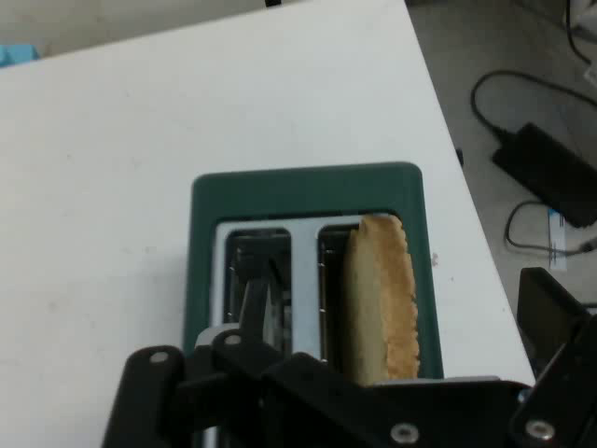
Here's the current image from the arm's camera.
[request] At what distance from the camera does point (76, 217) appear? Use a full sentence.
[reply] The z-distance from the camera to point (76, 217) is 49.7 centimeters.
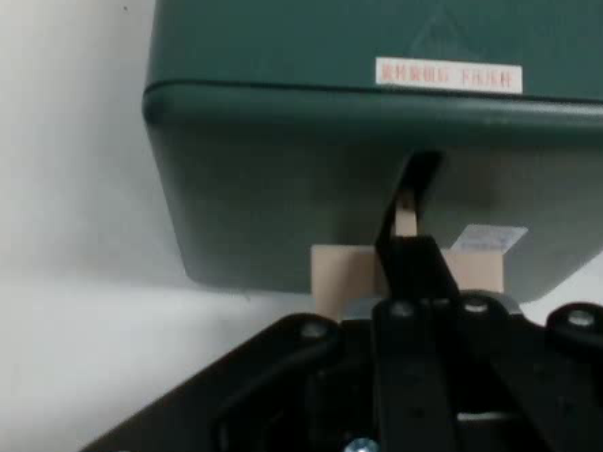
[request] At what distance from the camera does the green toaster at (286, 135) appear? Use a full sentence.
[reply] The z-distance from the camera to the green toaster at (286, 135) is 17.5 centimeters.
